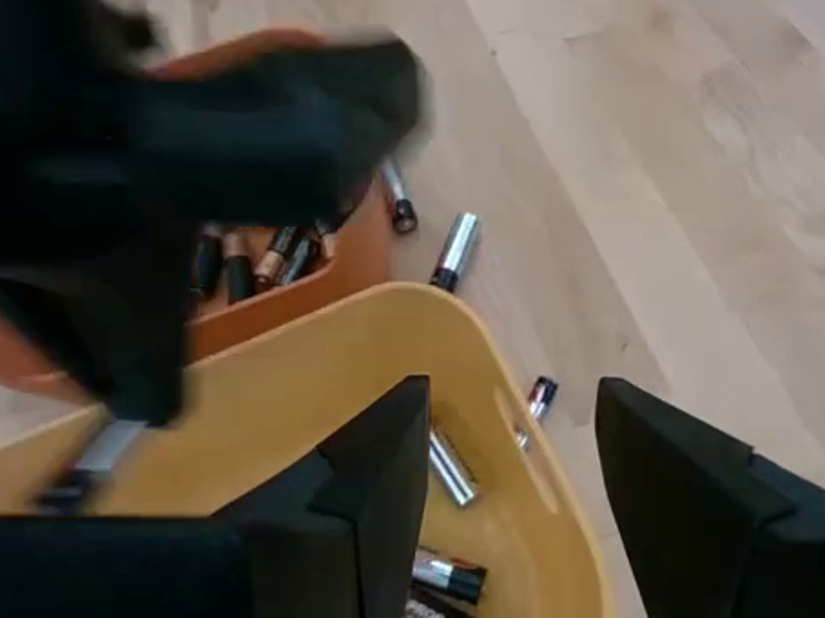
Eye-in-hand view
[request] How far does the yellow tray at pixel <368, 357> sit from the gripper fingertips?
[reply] Approximately 13.7 centimeters
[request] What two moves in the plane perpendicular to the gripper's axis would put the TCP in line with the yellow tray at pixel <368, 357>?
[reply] 4.9 centimeters to the left, 5.2 centimeters down
